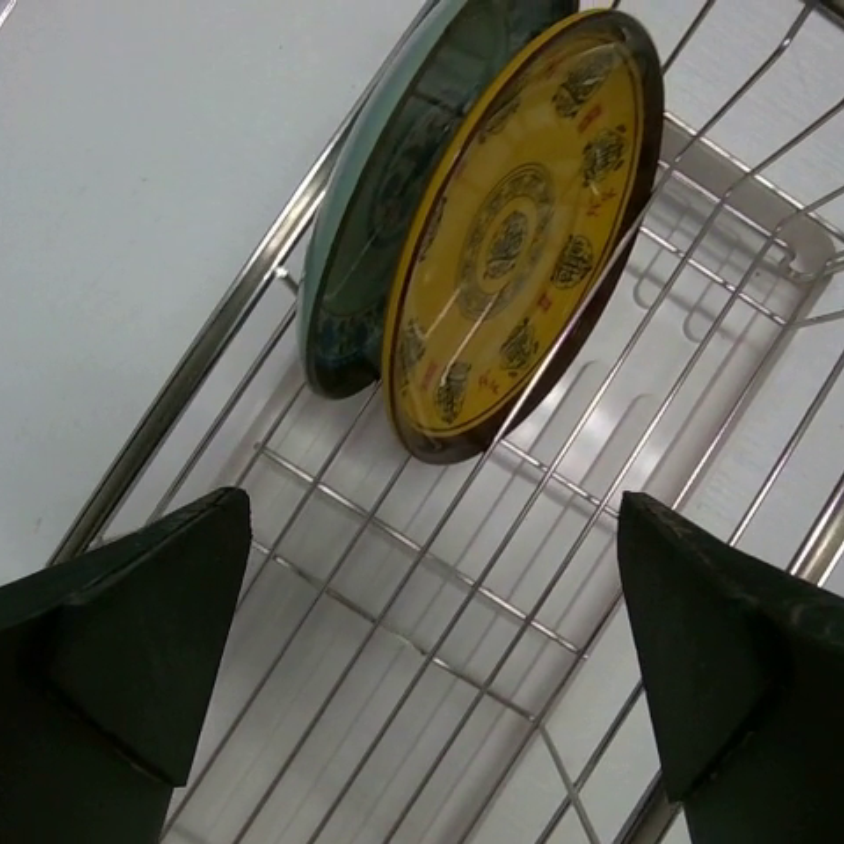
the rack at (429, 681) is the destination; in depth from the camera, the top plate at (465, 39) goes farther
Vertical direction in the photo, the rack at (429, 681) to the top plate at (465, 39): up.
